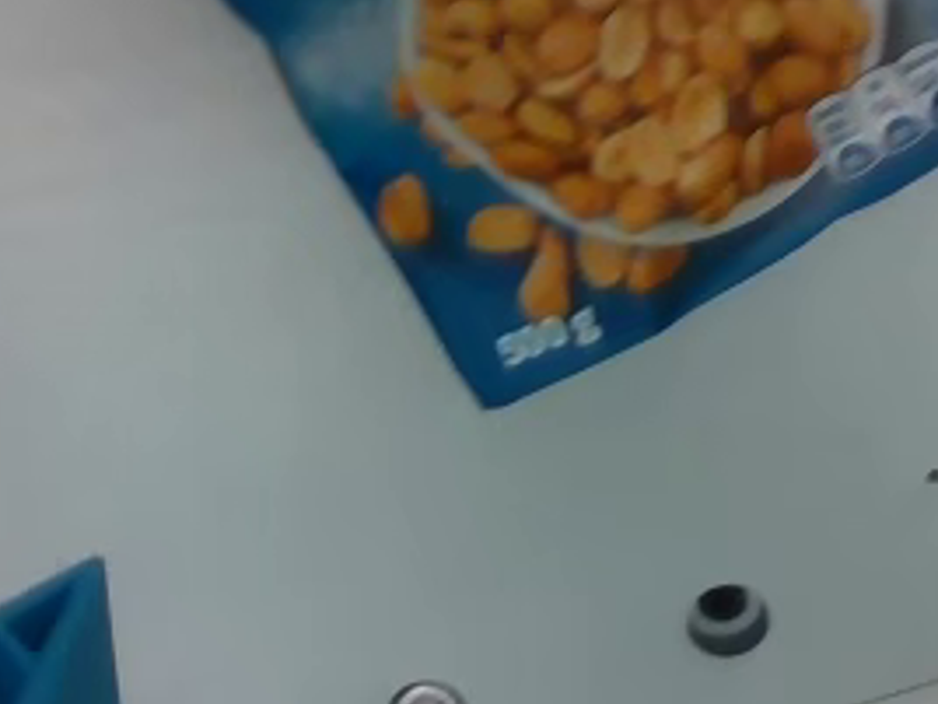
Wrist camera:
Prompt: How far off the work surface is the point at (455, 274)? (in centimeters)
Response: 1.7 centimeters

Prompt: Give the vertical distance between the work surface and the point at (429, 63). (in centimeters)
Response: 2.5 centimeters

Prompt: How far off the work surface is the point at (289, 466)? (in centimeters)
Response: 0.0 centimeters

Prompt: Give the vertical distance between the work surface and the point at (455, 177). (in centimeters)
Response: 1.6 centimeters

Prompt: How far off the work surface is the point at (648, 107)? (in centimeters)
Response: 2.3 centimeters

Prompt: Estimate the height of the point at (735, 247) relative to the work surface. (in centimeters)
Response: 2.2 centimeters

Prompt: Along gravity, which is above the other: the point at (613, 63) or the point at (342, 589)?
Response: the point at (613, 63)

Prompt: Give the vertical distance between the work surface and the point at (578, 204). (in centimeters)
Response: 1.9 centimeters

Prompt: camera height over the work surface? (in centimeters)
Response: 41.1 centimeters

